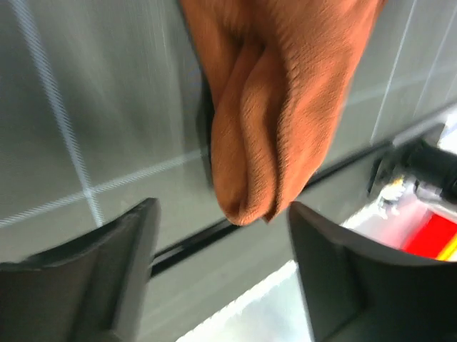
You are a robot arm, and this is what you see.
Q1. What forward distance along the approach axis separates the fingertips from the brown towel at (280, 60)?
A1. 1.6 inches.

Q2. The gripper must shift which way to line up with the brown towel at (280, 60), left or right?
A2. Right.

